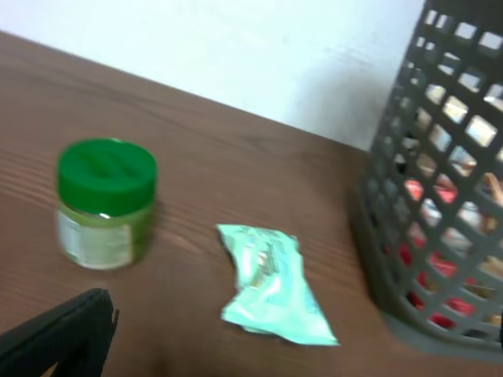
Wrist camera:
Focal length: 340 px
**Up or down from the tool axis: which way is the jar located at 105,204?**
down

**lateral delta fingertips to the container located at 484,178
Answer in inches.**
5.0in to the right

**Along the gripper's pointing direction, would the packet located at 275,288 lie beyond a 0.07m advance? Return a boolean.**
true

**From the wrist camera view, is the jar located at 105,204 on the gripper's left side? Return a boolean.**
true

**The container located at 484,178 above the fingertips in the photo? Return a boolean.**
true

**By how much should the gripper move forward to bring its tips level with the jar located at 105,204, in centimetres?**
12.6cm

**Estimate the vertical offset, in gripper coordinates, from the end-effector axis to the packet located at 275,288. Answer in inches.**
3.9in down

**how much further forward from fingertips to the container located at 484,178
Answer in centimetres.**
11.8cm

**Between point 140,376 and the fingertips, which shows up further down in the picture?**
point 140,376

